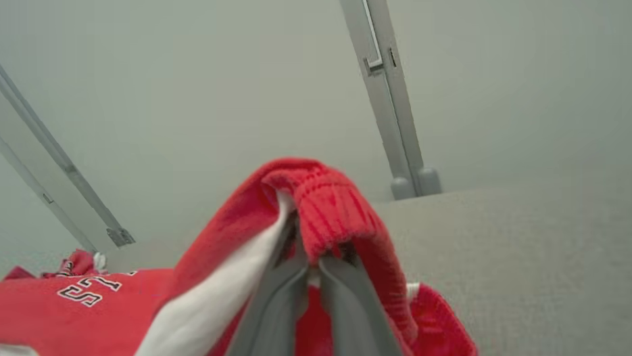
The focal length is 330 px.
Depth comparison between the spot at (536, 138) and the spot at (117, 258): which is farther?
spot at (536, 138)
Depth comparison between the spot at (374, 14) and the spot at (440, 285): which is farther?
spot at (374, 14)
Depth comparison between the spot at (537, 165) and the spot at (201, 109): which is farther?
spot at (201, 109)
Where along the depth axis is the spot at (36, 63), counting from the camera (mm)? Just the number.
810
Give me the direct distance from the spot at (536, 138) to the spot at (537, 165). I need it in mm. Just the number.
57
